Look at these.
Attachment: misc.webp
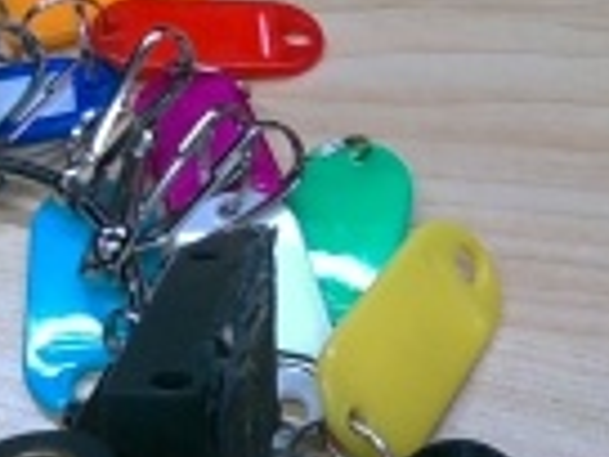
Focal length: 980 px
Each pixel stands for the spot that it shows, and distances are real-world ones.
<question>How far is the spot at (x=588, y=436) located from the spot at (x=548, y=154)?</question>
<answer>Approx. 6.3 cm.</answer>
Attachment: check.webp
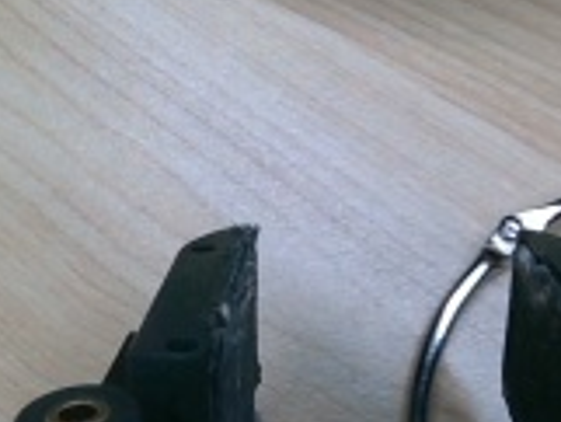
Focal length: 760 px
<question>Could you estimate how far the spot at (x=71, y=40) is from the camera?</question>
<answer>Approx. 14.4 cm.</answer>
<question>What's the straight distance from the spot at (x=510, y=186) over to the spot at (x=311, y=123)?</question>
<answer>Approx. 3.7 cm.</answer>
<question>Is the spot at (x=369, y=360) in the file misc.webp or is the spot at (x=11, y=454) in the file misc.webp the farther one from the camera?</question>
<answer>The spot at (x=369, y=360) in the file misc.webp.</answer>
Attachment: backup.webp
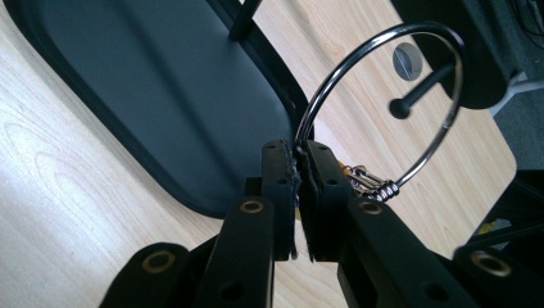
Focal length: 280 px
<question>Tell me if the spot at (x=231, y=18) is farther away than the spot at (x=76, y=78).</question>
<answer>Yes.</answer>
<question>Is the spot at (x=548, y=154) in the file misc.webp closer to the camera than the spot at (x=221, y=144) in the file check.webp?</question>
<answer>No.</answer>
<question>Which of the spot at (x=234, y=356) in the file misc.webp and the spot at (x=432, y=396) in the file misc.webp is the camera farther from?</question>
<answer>The spot at (x=432, y=396) in the file misc.webp.</answer>
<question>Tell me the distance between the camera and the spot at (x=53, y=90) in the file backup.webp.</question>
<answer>Approx. 22.5 cm.</answer>
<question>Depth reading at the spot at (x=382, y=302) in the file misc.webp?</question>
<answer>Approx. 14.6 cm.</answer>
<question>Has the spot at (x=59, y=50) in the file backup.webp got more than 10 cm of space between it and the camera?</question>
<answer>Yes.</answer>
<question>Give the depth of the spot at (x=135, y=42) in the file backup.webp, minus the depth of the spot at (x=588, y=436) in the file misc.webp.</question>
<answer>9.7 cm.</answer>
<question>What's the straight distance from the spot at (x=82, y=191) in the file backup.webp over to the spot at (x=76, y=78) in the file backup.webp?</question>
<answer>Approx. 9.4 cm.</answer>
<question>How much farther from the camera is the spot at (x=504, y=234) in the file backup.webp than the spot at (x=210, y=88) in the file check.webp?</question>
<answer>98.0 cm.</answer>
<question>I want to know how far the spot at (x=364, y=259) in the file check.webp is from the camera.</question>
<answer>Approx. 12.5 cm.</answer>
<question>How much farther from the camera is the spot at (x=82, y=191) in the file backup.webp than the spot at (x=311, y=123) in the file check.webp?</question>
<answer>9.3 cm.</answer>
